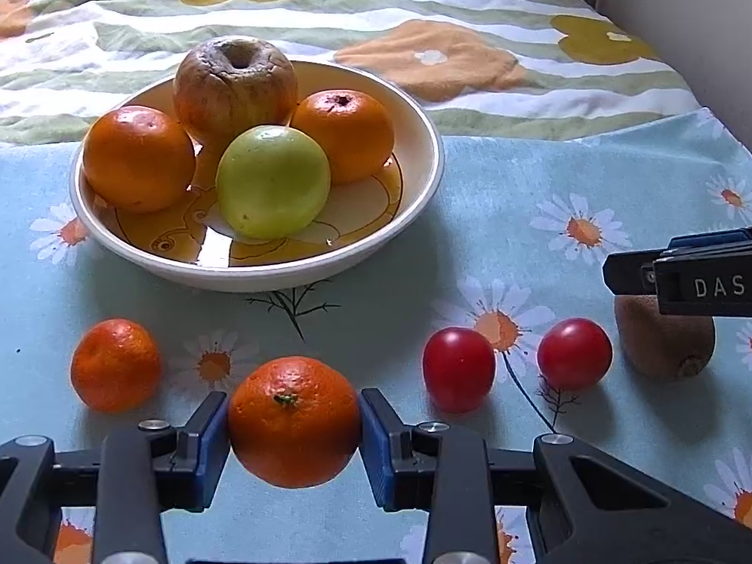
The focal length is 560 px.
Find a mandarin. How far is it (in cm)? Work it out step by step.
Pixel: (294, 421)
Opposite edges: (287, 357), (301, 489)
Apparent size = √((301 - 287)² + (489 - 357)²) = 133 px
Physical size ≈ 3.3 cm
Depth = focal length × physical size / apparent size = 560 × 3.3 / 133 = 13.9 cm
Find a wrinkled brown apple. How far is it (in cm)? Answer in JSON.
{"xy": [235, 90], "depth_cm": 28.4}
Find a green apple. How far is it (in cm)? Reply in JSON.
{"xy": [272, 180], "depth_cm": 25.1}
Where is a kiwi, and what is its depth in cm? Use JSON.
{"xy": [666, 346], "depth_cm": 20.4}
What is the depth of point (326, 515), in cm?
19.3
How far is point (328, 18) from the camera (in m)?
0.90
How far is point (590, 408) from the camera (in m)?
0.21
